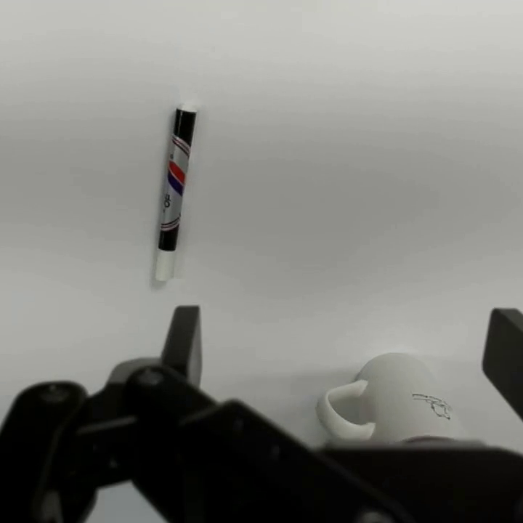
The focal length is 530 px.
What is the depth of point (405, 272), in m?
0.445
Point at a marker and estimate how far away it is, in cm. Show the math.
Location: (184, 120)
Edges: (161, 280), (186, 104)
Size in pixels = sqrt((186 - 161)^2 + (280 - 104)^2) = 178 px
Real size ≈ 14.8 cm
Depth = focal length * real size / size in pixels = 530 * 14.8 / 178 = 44.1 cm
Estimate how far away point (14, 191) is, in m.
0.448
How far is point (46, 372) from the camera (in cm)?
50.3
